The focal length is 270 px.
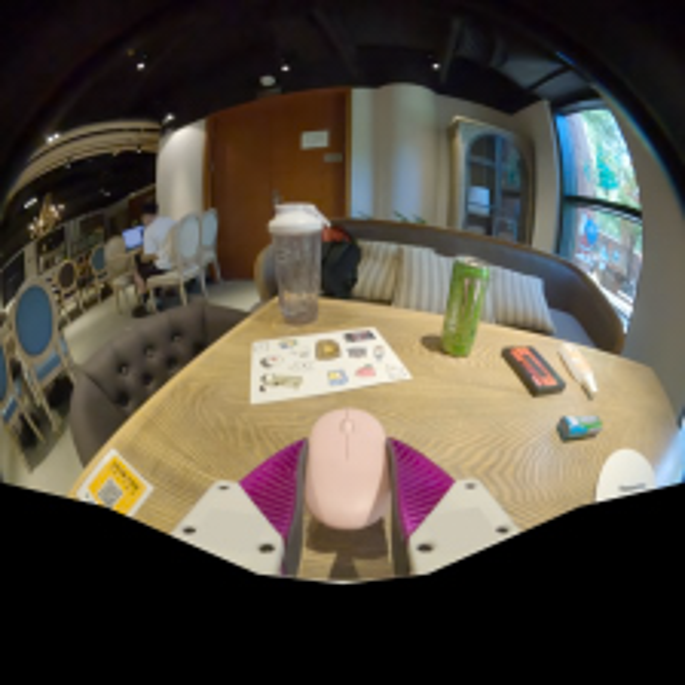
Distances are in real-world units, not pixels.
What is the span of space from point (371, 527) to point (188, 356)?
694 millimetres

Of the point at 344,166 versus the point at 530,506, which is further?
the point at 344,166

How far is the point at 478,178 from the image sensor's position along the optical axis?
1.88m

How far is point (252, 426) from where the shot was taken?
0.28 meters

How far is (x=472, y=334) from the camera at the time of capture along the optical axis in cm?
38.7

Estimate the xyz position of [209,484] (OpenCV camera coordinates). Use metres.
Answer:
(-0.130, 0.139, 0.209)

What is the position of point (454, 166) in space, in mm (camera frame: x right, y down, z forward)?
(1054, -1661, 1965)

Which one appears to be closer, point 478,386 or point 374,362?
point 478,386

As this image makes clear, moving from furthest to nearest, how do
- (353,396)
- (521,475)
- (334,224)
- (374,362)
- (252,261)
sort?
(252,261)
(334,224)
(374,362)
(353,396)
(521,475)

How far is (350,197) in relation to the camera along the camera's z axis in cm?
254.4

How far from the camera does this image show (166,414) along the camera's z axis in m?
0.28

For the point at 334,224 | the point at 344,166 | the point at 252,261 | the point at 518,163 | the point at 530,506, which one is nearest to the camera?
the point at 530,506

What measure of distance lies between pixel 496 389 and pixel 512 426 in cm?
7.3

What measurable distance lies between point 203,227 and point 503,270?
2841mm

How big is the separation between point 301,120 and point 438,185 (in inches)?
68.74

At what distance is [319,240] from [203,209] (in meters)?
3.30

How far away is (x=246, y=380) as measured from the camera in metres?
0.35

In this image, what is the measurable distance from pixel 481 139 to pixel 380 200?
1296mm

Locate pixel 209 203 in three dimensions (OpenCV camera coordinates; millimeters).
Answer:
(-1739, -1804, 2822)

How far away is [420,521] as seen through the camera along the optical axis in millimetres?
74

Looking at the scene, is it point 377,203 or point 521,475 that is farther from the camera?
point 377,203

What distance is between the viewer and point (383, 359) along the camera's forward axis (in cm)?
40.0

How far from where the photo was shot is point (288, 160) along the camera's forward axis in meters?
2.52
